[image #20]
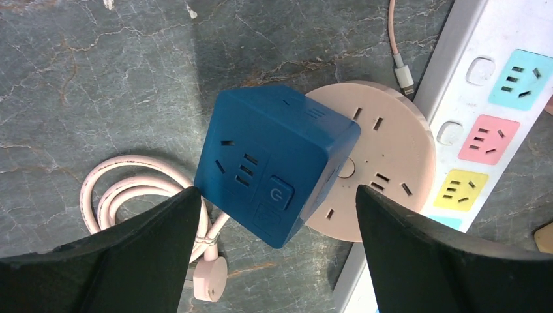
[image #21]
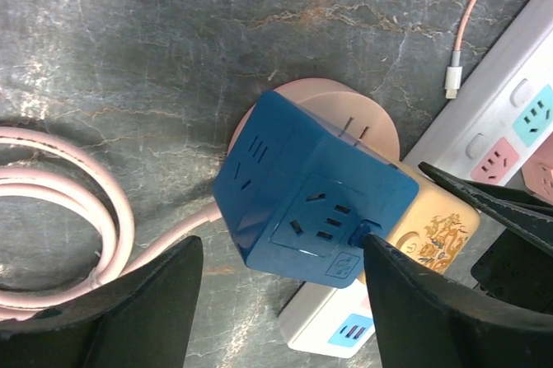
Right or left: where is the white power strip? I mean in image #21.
right
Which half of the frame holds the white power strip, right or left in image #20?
right
